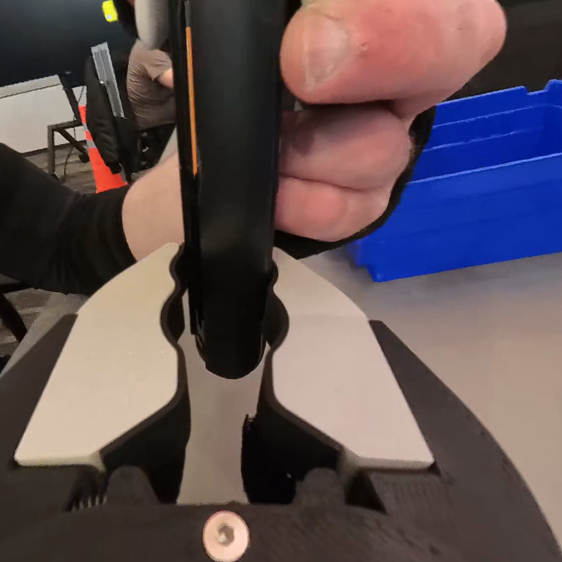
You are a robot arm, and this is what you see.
1. Distance of pixel [256, 5] from the lens in metres? Reply in plain English.
From where the picture was taken, pixel [256, 5] is about 0.073 meters away.
2. Camera-wise, pixel [300, 75] or pixel [516, 180], which is closer? Reply in plain English.
In the depth comparison of pixel [300, 75] and pixel [516, 180], the closer one is pixel [300, 75].
3. Could you figure out which of pixel [434, 54] and pixel [1, 447] is farther away? Reply in plain English.
Seen from the camera, of pixel [434, 54] and pixel [1, 447] the further one is pixel [434, 54].
4. How far away does pixel [53, 360] sit from the point where this was shot in metres? Reply in plain English.
The z-distance from the camera to pixel [53, 360] is 0.074 meters.
5. How far is pixel [434, 54] away from pixel [366, 261] in metres? Reply in plain English.
In the real scene, pixel [434, 54] and pixel [366, 261] are separated by 0.280 meters, point to point.
6. If I'm looking through this camera, how far away is pixel [366, 261] in metres? Reply in plain English.
The camera sees pixel [366, 261] at a depth of 0.358 meters.
7. What's the spatial distance between pixel [300, 75] and pixel [256, 5] in metres? Reply in plain English.
Taking depth into account, pixel [300, 75] and pixel [256, 5] are 0.016 meters apart.
